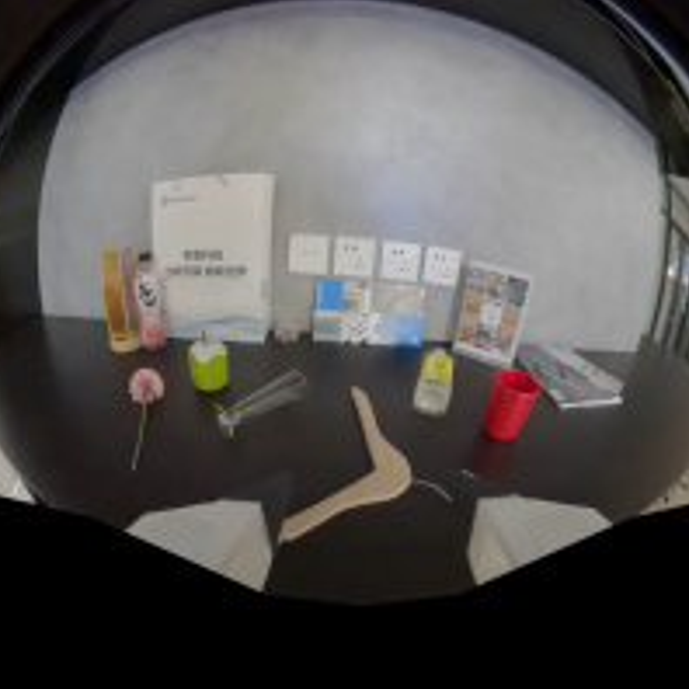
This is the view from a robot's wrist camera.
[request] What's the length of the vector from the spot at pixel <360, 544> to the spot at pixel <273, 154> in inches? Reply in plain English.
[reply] Approximately 27.6 inches.
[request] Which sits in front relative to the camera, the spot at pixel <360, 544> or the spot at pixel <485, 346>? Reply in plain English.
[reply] Pretty sure it's the spot at pixel <360, 544>.
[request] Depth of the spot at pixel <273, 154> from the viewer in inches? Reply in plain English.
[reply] Roughly 21.9 inches from the viewpoint.
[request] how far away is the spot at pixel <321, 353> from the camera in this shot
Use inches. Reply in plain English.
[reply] It's about 24.6 inches away.
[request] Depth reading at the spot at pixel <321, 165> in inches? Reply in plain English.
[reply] It's about 22.4 inches away.
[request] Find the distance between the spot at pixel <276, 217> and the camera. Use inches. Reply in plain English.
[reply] That's 24.1 inches.
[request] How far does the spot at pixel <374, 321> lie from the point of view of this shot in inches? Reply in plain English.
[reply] Somewhere near 26.6 inches.
